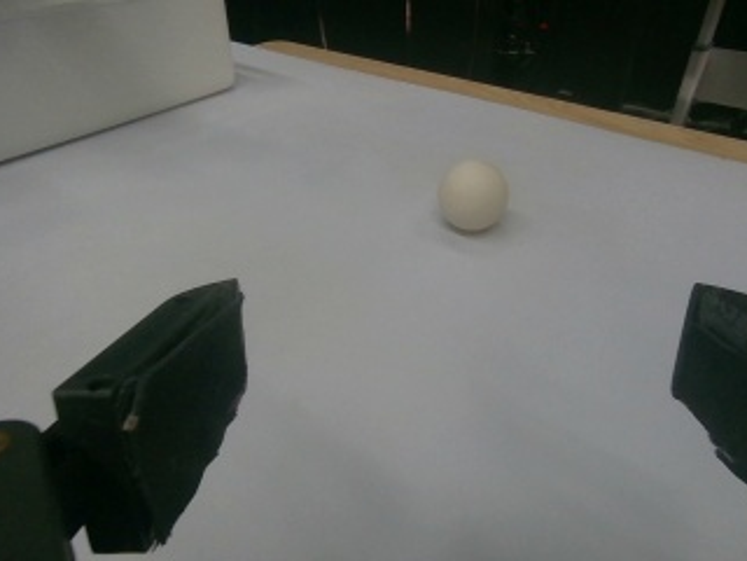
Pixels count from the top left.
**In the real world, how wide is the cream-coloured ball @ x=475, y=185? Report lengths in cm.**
The cream-coloured ball @ x=475, y=185: about 3.7cm.

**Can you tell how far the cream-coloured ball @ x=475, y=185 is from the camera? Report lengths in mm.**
About 273mm.

